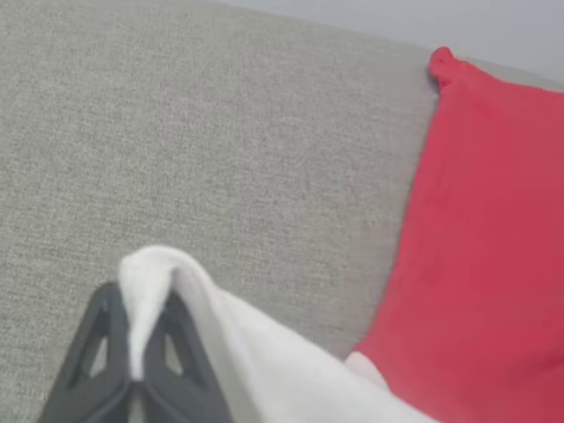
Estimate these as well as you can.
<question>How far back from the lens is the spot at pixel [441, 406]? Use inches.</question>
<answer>7.3 inches</answer>
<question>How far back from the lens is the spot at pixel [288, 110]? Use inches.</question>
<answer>11.7 inches</answer>
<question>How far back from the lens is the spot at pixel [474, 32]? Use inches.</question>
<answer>26.1 inches</answer>
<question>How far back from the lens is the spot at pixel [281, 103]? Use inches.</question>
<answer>11.8 inches</answer>
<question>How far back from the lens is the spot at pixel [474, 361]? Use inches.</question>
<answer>8.0 inches</answer>
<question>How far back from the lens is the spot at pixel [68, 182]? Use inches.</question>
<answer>8.2 inches</answer>
